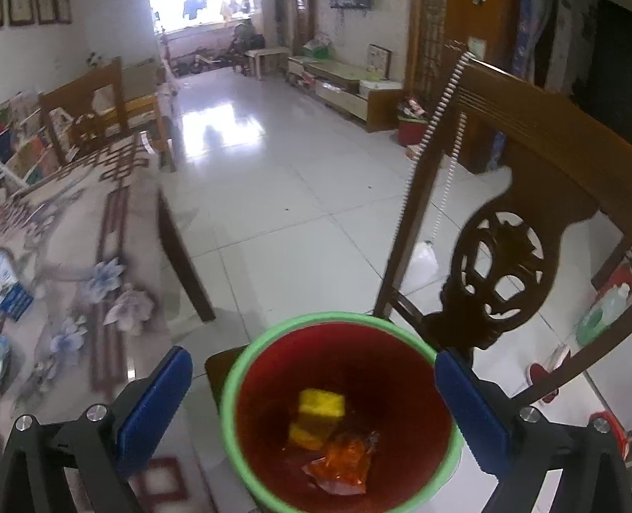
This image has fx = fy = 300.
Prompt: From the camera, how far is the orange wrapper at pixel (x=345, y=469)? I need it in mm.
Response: Depth: 388 millimeters.

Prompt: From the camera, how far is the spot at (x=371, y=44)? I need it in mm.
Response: Depth: 2299 millimeters.

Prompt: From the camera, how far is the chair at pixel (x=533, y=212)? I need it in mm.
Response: Depth: 301 millimeters.

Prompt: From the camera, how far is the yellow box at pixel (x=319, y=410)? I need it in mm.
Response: Depth: 365 millimeters.

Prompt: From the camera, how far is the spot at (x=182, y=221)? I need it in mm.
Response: Depth: 1530 millimeters.

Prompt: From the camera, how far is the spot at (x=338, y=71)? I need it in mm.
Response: Depth: 2514 millimeters.

